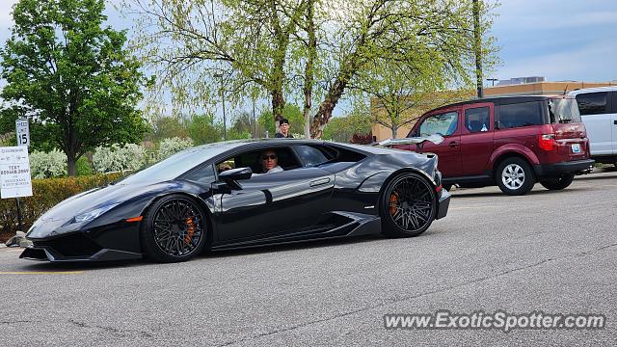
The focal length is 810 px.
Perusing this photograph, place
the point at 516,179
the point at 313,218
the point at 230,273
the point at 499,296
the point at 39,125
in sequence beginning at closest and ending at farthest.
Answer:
1. the point at 499,296
2. the point at 230,273
3. the point at 313,218
4. the point at 516,179
5. the point at 39,125

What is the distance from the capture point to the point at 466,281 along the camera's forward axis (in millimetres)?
6152

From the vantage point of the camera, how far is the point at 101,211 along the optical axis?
7.77 meters

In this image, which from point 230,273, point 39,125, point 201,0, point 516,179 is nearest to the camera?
point 230,273

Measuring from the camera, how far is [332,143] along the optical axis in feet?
30.6

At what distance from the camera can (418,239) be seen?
901 centimetres

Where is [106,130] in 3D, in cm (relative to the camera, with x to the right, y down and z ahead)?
(-1393, -296, 5562)

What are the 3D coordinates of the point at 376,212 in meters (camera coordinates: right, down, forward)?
(0.77, 0.44, 9.08)

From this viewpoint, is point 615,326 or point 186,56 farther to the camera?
point 186,56

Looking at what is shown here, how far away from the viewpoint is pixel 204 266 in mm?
7695

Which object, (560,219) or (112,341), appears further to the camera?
(560,219)

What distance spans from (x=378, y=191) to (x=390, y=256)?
5.02ft

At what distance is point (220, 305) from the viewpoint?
5.65 meters

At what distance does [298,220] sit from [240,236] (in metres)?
0.67

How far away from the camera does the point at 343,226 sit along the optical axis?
29.1 feet

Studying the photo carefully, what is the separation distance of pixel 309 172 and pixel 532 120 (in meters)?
8.10

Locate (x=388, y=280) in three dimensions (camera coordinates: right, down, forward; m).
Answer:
(0.63, 0.84, 6.33)

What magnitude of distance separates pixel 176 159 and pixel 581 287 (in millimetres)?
4794

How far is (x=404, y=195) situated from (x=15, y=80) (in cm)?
4896

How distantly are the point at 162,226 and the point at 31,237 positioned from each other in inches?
52.3

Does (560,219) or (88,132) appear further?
(88,132)

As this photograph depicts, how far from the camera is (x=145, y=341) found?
4680 mm

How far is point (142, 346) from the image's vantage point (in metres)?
4.57
